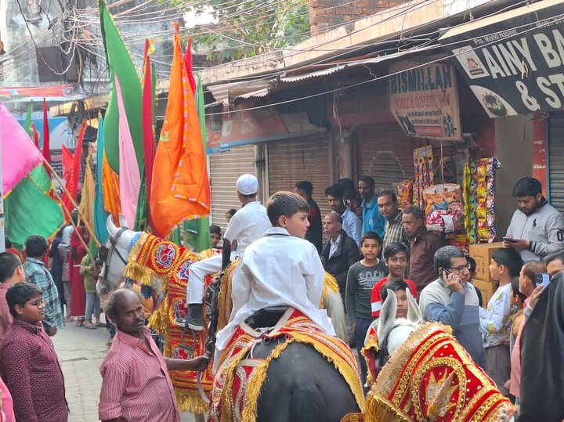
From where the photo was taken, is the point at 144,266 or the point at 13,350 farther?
the point at 144,266

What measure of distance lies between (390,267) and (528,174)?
114 inches

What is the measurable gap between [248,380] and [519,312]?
2.15 m

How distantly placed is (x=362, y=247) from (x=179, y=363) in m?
2.86

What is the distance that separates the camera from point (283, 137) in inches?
498

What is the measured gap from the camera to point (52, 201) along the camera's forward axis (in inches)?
302

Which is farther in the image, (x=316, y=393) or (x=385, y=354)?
(x=316, y=393)

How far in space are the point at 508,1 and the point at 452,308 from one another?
3.01m

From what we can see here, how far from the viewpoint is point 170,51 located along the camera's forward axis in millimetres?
23906

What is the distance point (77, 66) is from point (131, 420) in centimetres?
1263

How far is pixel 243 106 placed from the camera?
12.7m

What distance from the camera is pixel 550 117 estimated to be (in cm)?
802

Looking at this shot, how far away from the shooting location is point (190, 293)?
6363mm

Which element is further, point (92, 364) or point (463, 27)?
point (92, 364)

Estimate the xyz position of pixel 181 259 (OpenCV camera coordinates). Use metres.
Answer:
(-0.77, 0.37, 6.69)

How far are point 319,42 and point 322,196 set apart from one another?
324 centimetres

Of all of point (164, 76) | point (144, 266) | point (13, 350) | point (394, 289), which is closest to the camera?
point (13, 350)

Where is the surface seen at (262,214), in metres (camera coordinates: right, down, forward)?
(-0.14, 0.03, 6.01)

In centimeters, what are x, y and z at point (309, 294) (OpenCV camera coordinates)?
(15, 44, 461)

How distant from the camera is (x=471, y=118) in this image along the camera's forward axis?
8.91 m

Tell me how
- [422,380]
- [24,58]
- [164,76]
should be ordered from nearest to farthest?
[422,380], [164,76], [24,58]

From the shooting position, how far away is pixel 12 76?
96.0 ft

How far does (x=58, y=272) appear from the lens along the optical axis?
1350 centimetres
